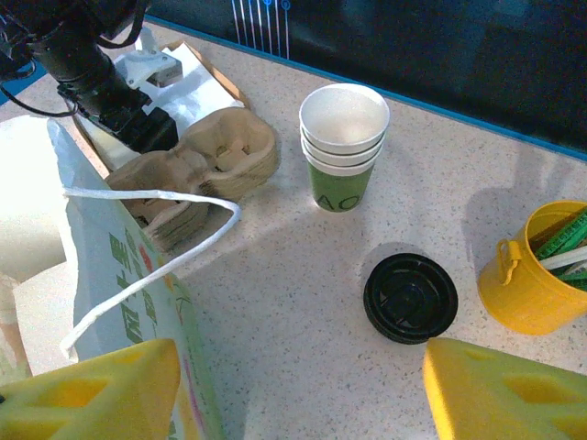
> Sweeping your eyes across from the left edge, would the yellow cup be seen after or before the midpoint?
after
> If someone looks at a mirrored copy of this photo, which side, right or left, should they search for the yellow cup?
left
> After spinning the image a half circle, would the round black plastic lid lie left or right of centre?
left
